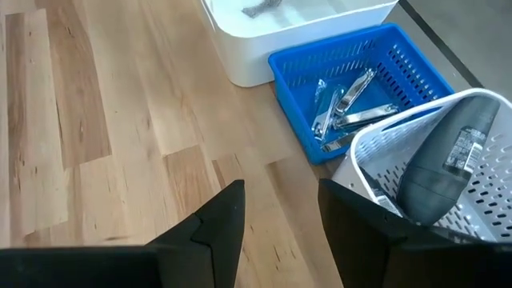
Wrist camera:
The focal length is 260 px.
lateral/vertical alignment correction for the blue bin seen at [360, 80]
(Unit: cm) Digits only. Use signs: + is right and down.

10.2, -2.0

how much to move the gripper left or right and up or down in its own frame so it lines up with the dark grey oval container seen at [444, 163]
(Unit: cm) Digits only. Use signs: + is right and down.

13.3, 3.0

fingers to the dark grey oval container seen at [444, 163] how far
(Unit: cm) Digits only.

16.3

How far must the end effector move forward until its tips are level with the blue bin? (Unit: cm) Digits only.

20.8

